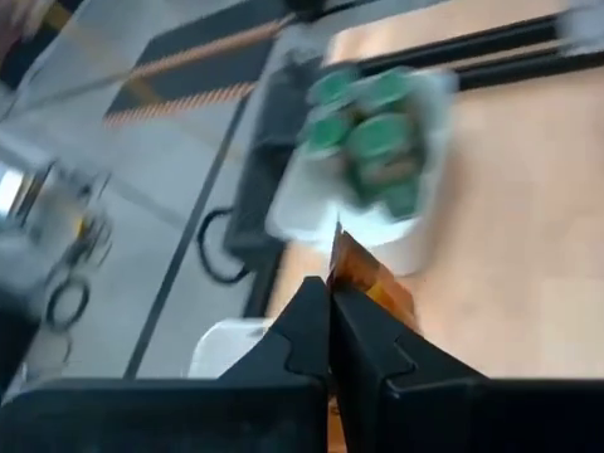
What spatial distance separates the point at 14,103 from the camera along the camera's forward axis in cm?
383.3

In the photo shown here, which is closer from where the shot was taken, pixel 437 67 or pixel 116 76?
pixel 437 67

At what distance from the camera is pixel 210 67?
8.633 ft

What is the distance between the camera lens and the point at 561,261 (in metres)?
0.337

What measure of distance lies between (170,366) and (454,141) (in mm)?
1415

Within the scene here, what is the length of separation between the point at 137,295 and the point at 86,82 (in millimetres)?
2695

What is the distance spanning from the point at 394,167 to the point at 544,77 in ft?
0.715

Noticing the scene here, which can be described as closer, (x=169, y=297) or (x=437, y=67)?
(x=437, y=67)

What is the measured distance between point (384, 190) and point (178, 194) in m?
1.832

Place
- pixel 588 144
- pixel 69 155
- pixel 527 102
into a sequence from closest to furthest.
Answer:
pixel 588 144
pixel 527 102
pixel 69 155

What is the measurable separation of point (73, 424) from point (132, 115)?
3125 millimetres

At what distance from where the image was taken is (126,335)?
5.629ft

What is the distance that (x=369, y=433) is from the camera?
69 mm

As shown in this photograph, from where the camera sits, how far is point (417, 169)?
36.7cm

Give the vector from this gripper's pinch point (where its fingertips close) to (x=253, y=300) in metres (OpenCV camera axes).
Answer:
(-0.058, 0.058, 0.323)

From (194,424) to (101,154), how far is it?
3.056 m

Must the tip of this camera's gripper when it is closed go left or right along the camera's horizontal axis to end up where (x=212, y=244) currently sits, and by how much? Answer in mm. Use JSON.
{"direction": "left", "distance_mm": 356}

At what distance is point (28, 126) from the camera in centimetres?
367.3

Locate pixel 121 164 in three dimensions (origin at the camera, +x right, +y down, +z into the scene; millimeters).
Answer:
(-1136, -391, 2515)

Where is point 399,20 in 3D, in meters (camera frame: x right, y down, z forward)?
(0.138, -0.293, 0.587)

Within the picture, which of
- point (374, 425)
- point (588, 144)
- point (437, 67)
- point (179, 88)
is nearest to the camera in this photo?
point (374, 425)

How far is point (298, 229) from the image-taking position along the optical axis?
411 mm

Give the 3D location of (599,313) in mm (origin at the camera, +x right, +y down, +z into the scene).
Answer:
(220, 65, 306)

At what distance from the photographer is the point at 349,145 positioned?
0.373m

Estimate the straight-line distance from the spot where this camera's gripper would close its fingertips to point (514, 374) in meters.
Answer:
0.270

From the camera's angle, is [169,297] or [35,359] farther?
[35,359]

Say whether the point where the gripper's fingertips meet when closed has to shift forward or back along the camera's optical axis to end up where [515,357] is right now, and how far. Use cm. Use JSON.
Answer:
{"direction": "forward", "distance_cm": 20.6}
